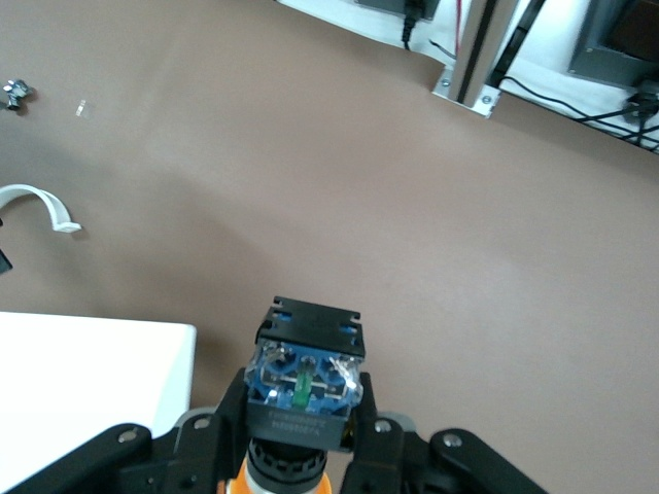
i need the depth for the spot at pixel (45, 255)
It's roughly 60.7 cm from the lens.
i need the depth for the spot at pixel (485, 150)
It's roughly 52.5 cm from the lens.
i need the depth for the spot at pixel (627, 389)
It's roughly 45.8 cm from the lens.
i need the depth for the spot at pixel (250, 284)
It's roughly 54.8 cm from the lens.
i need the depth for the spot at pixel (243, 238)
It's roughly 56.0 cm from the lens.
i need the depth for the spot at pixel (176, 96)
It's roughly 61.3 cm from the lens.
